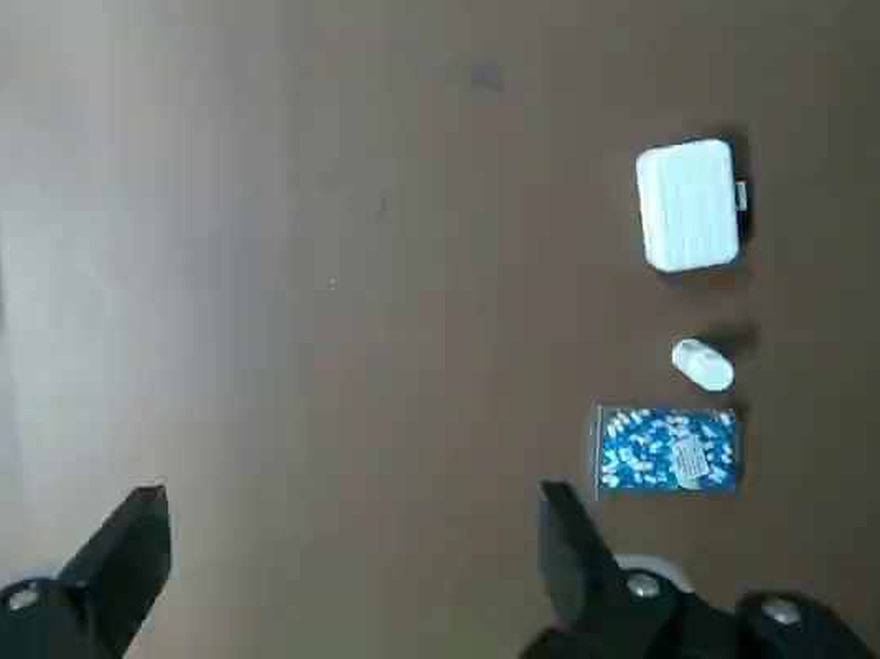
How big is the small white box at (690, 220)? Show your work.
Real size ≈ 10.5 cm
Edges: (682, 144), (696, 267)
Size in pixels = √((696 − 682)² + (267 − 144)²) = 124 px
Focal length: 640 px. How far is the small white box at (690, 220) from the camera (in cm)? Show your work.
Depth = focal length × real size ÷ size in pixels = 640 × 10.5 ÷ 124 = 54.2 cm
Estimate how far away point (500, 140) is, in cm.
56.8
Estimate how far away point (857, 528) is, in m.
0.619
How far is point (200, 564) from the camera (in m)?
0.641
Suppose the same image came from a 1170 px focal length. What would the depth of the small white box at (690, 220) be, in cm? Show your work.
Depth = focal length × real size ÷ size in pixels = 1170 × 10.5 ÷ 124 = 99.1 cm
